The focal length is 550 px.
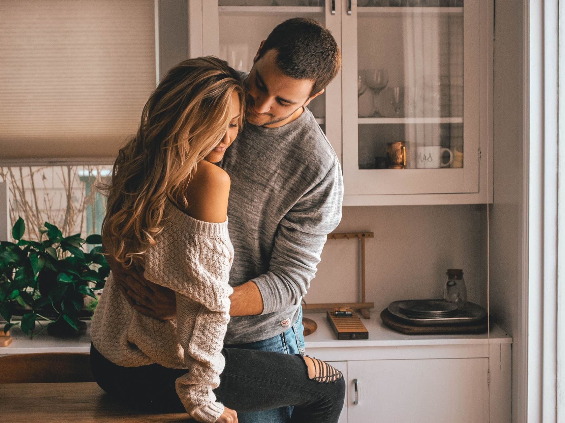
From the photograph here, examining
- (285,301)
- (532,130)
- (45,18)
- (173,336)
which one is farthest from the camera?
(45,18)

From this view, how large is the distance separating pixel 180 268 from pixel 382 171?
4.10 ft

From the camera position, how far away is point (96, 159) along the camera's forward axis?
238 centimetres

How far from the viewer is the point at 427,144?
84.2 inches

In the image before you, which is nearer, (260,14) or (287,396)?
(287,396)

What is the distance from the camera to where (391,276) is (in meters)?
2.48

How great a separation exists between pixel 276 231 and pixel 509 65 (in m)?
1.16

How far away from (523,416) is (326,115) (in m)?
1.31

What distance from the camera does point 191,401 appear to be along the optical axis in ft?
3.34

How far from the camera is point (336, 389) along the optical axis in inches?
48.7

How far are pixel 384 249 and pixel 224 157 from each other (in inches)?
47.8

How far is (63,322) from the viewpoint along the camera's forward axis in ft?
6.68

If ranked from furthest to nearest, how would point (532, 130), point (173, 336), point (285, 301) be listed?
point (532, 130)
point (285, 301)
point (173, 336)

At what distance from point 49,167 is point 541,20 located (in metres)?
2.06

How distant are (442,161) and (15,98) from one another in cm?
180

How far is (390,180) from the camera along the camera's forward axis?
213cm

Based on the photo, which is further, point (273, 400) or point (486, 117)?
point (486, 117)

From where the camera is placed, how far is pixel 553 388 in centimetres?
196

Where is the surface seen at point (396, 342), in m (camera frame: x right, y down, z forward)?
(0.42, 0.48, 2.02)

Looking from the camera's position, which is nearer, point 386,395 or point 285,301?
point 285,301

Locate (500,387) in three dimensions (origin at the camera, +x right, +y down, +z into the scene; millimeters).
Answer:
(818, 660, 2069)

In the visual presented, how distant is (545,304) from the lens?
1939 mm

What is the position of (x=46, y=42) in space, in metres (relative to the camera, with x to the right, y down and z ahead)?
(-1.01, -0.73, 2.32)
